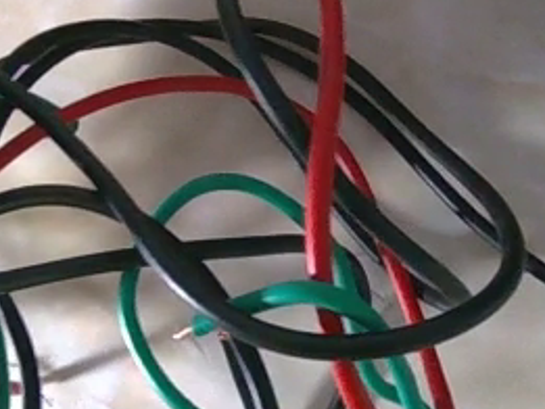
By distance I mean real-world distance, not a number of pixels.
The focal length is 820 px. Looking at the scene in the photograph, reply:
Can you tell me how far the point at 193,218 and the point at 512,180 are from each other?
6.8 cm

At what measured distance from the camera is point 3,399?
0.619ft

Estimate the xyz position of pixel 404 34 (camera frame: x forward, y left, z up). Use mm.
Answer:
(166, -26, 34)

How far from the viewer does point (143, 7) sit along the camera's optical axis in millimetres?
187

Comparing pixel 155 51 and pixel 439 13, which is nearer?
pixel 439 13

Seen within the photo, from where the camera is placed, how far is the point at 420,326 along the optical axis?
0.114 metres

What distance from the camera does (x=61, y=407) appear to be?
7.64 inches

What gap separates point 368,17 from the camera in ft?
0.553

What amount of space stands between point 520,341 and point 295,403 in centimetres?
4.7

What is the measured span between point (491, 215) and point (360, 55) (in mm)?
45

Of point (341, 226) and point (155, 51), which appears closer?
point (341, 226)

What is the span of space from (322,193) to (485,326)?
56mm

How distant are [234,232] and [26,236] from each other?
5.5 centimetres

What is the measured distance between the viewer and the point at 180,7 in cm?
18.4

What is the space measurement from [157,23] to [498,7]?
0.069 meters

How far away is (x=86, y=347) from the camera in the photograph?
19.2 centimetres

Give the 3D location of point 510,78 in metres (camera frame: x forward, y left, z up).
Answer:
(0.159, -0.045, 0.024)

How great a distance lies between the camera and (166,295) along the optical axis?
0.605 feet

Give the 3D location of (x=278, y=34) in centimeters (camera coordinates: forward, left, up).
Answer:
(17.1, -0.1, 3.6)

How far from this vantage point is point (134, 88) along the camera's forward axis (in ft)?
0.560
